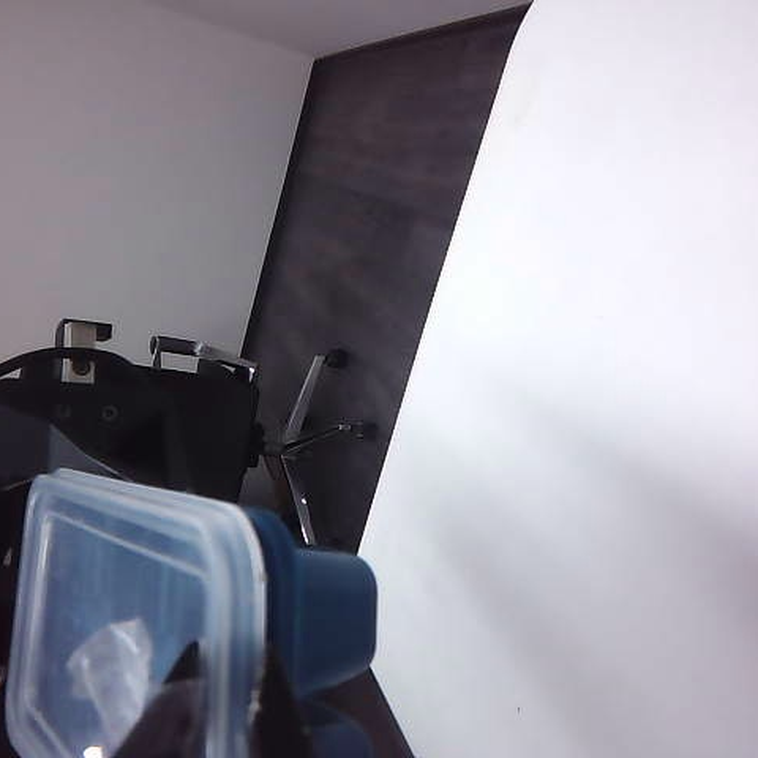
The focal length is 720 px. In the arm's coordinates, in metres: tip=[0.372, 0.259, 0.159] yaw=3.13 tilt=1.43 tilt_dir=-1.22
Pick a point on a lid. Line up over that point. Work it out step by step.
Lid: at (138, 572)
Going straight down, the gripper lands: right of the image
Gap right in the image ≈ -0.032 m
Gap up in the image ≈ 0.022 m
Image right, in the arm's axes = (cos(yaw), sin(yaw)) = (cos(3.13), sin(3.13)) = (-1.000, 0.012)
Image up, in the arm's axes = (-sin(yaw), cos(yaw)) = (-0.012, -1.000)
Move = gap right · image right + gap up · image up = -0.032 · (-1.000, 0.012) + 0.022 · (-0.012, -1.000) = (0.032, -0.022) m
Target = tip + move = (0.372, 0.259) + (0.032, -0.022) = (0.404, 0.237) m
Length of the move = √(0.032² + (-0.022)²) = 0.039 m
Lined up to begin with (within 0.02 m)? 0.039 ≥ 0.02, so no
